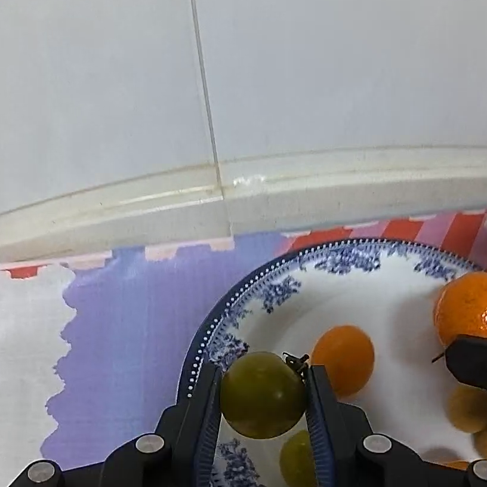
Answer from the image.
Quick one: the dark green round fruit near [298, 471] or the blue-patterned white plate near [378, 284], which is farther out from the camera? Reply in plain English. The blue-patterned white plate, by depth.
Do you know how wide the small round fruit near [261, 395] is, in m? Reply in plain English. It measures about 0.025 m.
